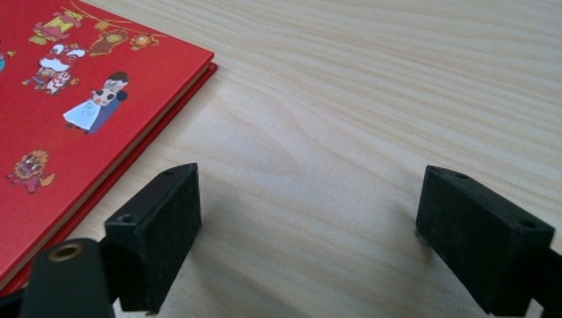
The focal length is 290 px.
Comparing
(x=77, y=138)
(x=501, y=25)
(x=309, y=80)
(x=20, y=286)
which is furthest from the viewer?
(x=501, y=25)

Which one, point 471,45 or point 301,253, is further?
point 471,45

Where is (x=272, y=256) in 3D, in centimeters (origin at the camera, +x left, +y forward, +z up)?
(0.3, 9.7, -3.3)

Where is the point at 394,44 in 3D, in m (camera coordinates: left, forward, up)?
(-0.059, 0.149, 0.059)

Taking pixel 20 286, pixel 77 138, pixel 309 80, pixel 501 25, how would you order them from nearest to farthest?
pixel 20 286
pixel 77 138
pixel 309 80
pixel 501 25

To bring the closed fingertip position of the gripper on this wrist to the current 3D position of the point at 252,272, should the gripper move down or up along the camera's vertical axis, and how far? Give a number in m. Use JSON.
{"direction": "down", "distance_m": 0.031}

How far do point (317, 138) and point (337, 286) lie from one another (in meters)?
0.057

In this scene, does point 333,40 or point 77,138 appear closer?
point 77,138

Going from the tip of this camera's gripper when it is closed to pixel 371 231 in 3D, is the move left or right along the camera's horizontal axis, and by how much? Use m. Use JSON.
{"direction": "right", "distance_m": 0.023}

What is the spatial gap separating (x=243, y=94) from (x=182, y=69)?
28 millimetres

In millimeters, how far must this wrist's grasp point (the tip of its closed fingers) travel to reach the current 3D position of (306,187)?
5

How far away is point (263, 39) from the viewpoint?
0.492 feet

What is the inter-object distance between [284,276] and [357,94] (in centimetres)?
8.5

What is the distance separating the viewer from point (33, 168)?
0.100 m

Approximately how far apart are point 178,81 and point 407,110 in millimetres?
100

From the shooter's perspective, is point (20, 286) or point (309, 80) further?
point (309, 80)

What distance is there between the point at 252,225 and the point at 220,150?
0.112 feet

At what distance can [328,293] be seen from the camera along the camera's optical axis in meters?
0.091

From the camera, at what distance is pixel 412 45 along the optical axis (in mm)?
148

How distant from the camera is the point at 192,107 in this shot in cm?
12.8

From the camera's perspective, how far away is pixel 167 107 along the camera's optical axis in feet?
0.385

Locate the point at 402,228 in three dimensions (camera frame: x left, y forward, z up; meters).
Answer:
(-0.043, 0.102, -0.025)

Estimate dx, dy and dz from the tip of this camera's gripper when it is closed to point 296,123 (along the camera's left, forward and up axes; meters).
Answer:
(0.002, 0.011, 0.021)

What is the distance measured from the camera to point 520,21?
0.158 meters

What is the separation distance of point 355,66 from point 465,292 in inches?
4.06

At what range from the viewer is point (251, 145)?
0.118 m

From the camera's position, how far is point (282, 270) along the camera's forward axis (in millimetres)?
94
